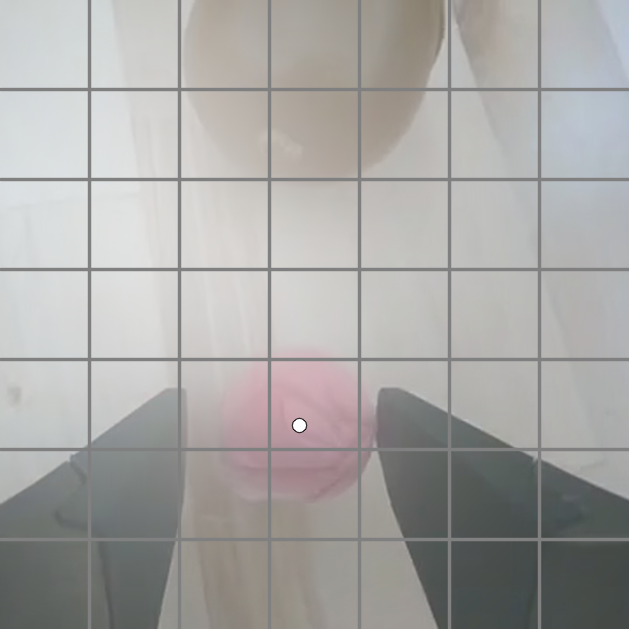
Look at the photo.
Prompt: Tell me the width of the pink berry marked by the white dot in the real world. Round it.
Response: 3 cm

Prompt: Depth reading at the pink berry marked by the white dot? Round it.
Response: 10 cm

